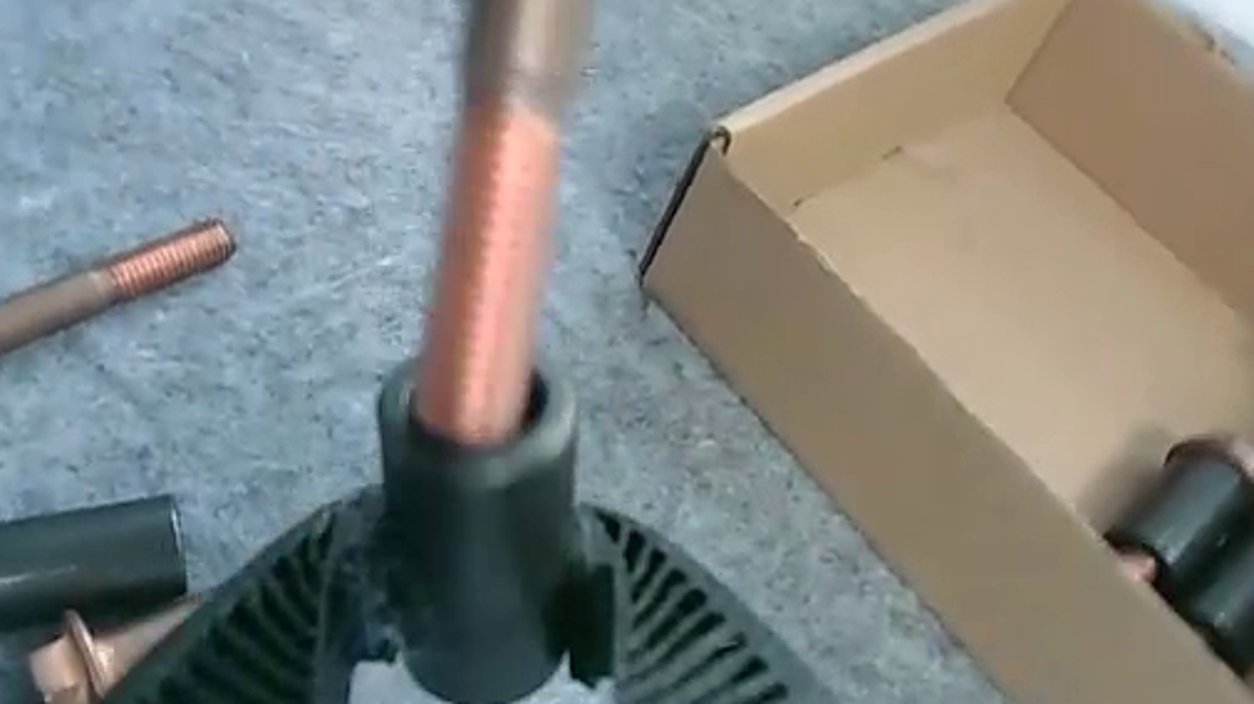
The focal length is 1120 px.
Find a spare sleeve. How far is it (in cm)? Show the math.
Location: (70, 561)
Edges: (58, 511), (74, 609)
Size in pixels = √((74 - 58)² + (609 - 511)²) = 99 px
True size ≈ 1.6 cm
Distance = focal length × true size / size in pixels = 1120 × 1.6 / 99 = 18.1 cm
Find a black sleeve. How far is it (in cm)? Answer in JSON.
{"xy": [477, 504], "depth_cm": 9.7}
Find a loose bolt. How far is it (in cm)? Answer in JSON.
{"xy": [26, 313], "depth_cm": 20.9}
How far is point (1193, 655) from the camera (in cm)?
18.4
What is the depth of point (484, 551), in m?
0.100
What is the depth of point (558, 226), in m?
0.268
